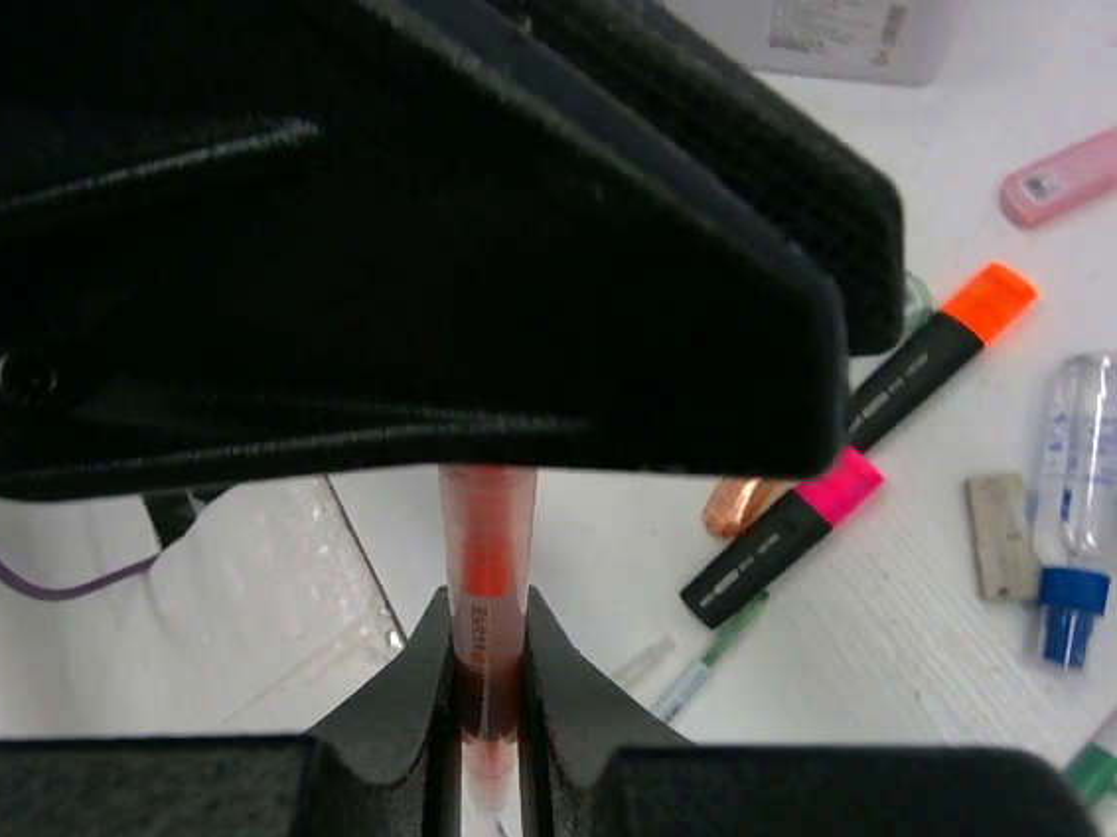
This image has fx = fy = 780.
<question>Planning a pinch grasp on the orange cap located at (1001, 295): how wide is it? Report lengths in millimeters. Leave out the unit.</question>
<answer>32</answer>
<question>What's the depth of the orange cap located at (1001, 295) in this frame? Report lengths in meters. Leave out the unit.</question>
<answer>0.342</answer>
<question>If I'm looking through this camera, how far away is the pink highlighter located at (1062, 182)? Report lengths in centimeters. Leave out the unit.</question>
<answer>34.5</answer>
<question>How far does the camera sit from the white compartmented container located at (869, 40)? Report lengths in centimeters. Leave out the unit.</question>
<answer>38.1</answer>
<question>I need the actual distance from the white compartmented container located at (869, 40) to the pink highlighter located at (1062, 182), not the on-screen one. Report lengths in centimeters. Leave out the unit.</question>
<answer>11.5</answer>
